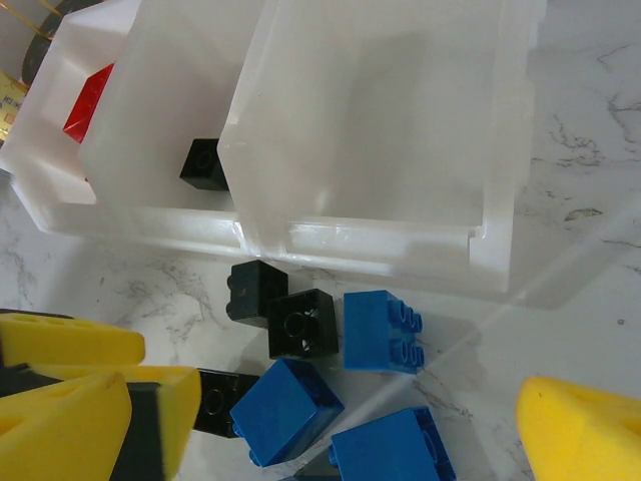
Would the claim 'the blue plastic brick at pixel (290, 406) sits to the left of the marble at pixel (566, 321) from the camera's view' be a mistake? Answer: no
To find the blue lego at pixel (399, 446) in the image after spotting the marble at pixel (566, 321), should I look right or left? Answer: left
Is the blue lego at pixel (399, 446) the wrong answer to 'which is more to the left in this image, the blue lego at pixel (399, 446) or the blue plastic brick at pixel (290, 406)?' Answer: yes
